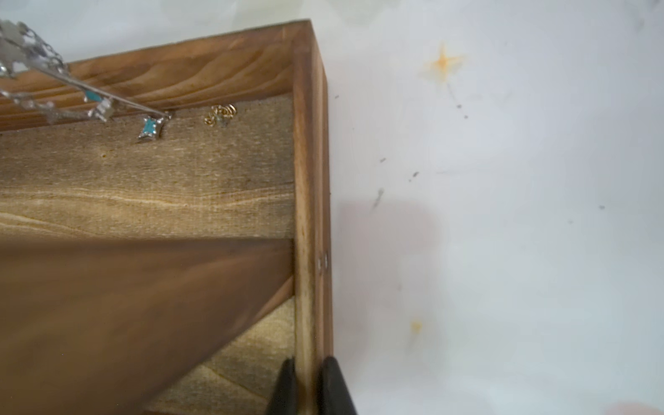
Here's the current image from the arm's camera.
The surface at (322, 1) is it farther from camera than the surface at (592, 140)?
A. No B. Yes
B. Yes
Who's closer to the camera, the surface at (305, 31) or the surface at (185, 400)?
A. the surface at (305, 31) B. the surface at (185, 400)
A. the surface at (305, 31)
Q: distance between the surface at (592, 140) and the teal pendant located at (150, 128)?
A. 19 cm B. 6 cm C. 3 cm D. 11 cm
A. 19 cm
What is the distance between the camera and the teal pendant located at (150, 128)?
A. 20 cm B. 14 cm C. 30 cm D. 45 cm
B. 14 cm
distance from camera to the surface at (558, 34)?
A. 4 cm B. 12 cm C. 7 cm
B. 12 cm
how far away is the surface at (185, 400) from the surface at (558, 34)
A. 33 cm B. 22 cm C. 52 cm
B. 22 cm
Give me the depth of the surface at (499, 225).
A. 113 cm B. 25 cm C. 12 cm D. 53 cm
C. 12 cm
